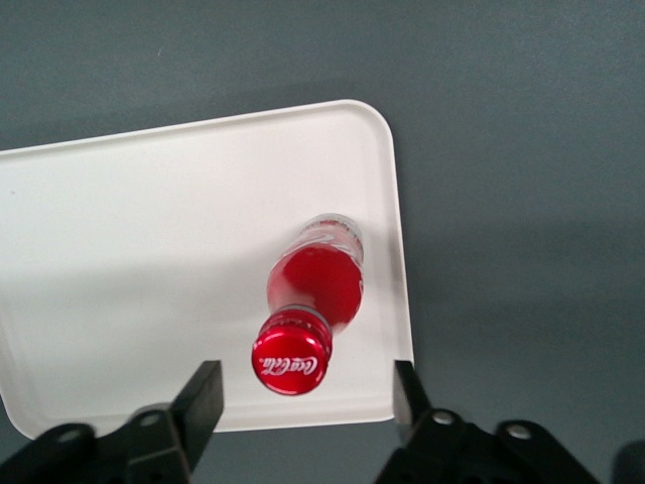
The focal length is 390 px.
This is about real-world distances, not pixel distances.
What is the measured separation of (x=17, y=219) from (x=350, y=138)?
0.934 ft

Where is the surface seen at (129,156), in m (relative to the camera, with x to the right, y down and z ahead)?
(-0.157, -0.068, 0.306)

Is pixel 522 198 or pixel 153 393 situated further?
pixel 153 393

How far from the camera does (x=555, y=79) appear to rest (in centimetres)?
28.0

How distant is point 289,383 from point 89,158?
0.270 meters

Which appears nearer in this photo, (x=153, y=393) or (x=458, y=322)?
(x=458, y=322)

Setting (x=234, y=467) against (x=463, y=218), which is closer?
(x=463, y=218)

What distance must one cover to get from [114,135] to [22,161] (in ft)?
0.270

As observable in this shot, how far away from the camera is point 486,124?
0.948ft

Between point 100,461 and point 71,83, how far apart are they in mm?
305

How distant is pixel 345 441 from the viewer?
352 mm

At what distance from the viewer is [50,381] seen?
354 millimetres

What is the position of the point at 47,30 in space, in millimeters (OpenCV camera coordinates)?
(-211, -160, 291)

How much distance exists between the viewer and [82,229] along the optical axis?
0.321 m

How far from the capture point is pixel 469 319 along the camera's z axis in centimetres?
32.2

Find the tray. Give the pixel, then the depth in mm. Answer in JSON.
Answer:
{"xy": [151, 253], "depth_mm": 322}

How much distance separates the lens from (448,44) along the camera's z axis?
0.915 ft

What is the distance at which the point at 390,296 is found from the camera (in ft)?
1.046
